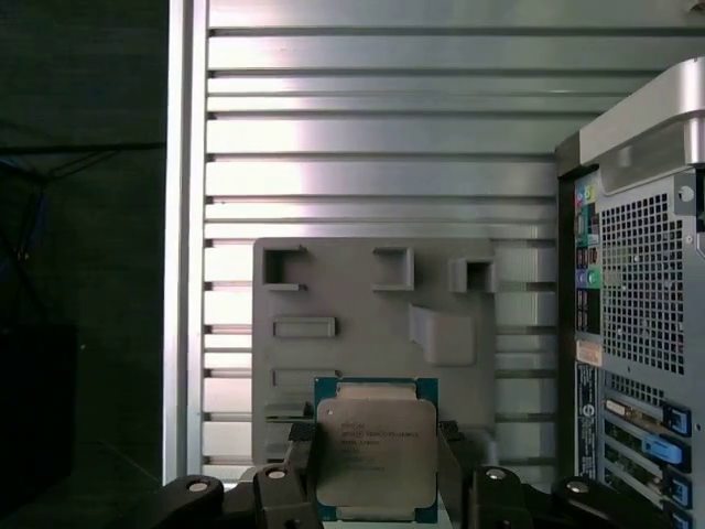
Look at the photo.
| the cpu near (377,450) observed depth | 15.3 centimeters |
| pixel (350,291) observed depth | 39.4 centimeters |
| pixel (86,455) observed depth | 123.0 centimeters |
| pixel (199,27) observed depth | 41.1 centimeters |
| pixel (156,119) observed depth | 127.9 centimeters |
| pixel (636,288) observed depth | 30.1 centimeters |
| pixel (140,431) camera distance | 123.0 centimeters |
| pixel (108,85) depth estimate | 129.0 centimeters |
